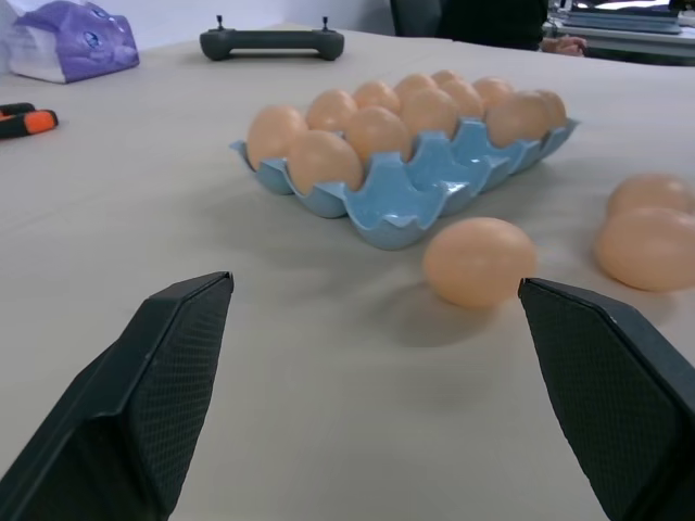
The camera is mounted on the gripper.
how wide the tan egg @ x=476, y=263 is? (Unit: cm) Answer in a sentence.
To fit around the tan egg @ x=476, y=263, the fingers should spread 4.7 cm.
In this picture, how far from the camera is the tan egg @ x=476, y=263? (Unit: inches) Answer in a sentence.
Looking through the camera, the tan egg @ x=476, y=263 is about 7.0 in away.
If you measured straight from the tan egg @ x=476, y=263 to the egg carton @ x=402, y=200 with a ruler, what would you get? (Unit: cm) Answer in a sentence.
In the real scene, the tan egg @ x=476, y=263 and the egg carton @ x=402, y=200 are separated by 7.5 cm, point to point.
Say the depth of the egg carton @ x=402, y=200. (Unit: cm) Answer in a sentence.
From where the picture was taken, the egg carton @ x=402, y=200 is about 24.0 cm away.
